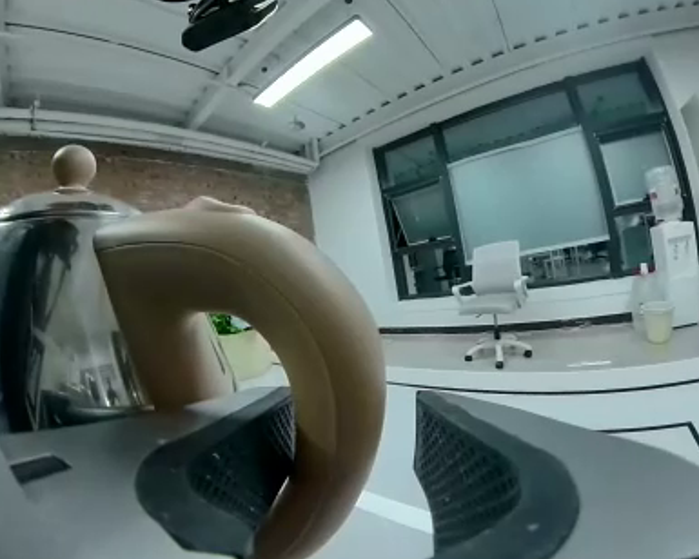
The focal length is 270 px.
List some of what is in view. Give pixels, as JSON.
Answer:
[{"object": "handle", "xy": [316, 383]}]

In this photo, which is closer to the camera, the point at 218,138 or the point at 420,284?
the point at 218,138

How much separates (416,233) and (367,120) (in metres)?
1.63

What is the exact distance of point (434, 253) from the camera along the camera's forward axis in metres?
3.36

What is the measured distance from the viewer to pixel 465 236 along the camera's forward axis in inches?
121.29

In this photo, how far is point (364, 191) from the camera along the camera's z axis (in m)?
3.52

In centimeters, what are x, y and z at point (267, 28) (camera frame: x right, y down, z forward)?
(-63.0, -186.5, 153.1)

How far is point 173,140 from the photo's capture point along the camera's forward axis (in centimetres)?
230.3

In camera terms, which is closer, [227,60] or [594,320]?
[227,60]

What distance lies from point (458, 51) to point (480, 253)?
205.1cm

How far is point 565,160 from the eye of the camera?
2.28m

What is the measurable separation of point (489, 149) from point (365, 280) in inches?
88.77

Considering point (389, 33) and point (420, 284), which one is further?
point (420, 284)

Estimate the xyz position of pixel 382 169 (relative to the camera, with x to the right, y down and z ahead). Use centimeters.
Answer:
(45.6, -153.6, 362.0)

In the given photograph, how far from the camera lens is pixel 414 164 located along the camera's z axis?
3382 millimetres

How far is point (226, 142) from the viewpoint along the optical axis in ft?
8.61

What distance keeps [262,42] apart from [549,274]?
11.455ft

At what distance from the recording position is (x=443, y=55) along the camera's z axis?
214.6cm
